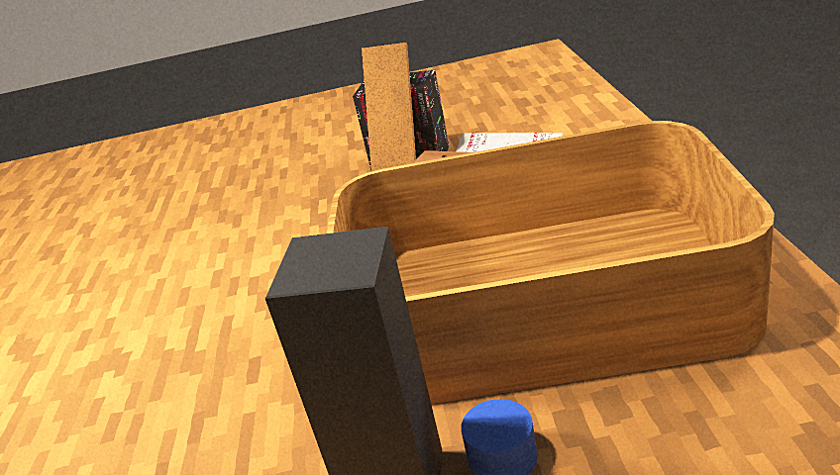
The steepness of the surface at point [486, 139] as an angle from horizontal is 23°.
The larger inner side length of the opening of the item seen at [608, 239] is 29.0cm.
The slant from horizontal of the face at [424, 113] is 89°.
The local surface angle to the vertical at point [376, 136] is 28°.
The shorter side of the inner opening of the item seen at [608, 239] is 19.2cm.
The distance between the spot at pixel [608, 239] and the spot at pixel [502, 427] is 24.6cm.
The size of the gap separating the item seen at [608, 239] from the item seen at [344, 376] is 4.1cm.
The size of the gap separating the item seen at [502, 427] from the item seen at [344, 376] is 1.6cm.
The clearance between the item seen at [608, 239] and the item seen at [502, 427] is 3.4cm.
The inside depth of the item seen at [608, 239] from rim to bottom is 8.3cm.
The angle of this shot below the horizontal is 30°.
